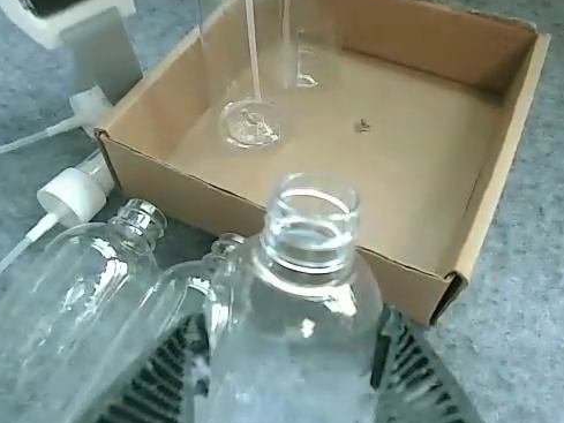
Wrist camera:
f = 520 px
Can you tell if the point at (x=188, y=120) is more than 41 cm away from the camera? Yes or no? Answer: no
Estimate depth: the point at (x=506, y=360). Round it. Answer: about 19 cm
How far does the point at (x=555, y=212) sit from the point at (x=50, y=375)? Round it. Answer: about 22 cm
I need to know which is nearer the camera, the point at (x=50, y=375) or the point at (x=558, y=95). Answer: the point at (x=50, y=375)
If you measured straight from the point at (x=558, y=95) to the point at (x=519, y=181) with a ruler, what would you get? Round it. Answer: about 7 cm
